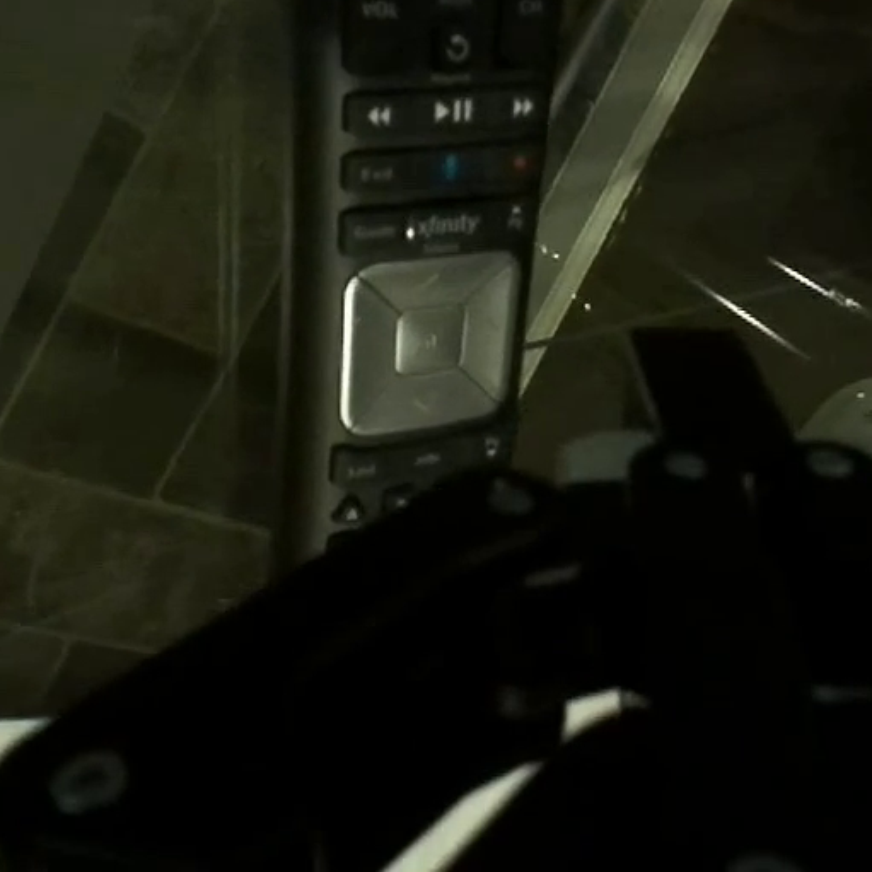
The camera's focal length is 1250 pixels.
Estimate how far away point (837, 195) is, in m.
0.314
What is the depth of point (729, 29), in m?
0.279
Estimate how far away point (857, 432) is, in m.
0.303
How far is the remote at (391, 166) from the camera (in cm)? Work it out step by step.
True size ≈ 4.3 cm
Endpoints: (290, 166), (541, 166)
Apparent size = 541 − 290 = 251 px
Distance from the camera = focal length × true size / apparent size = 1250 × 4.3 / 251 = 21.4 cm
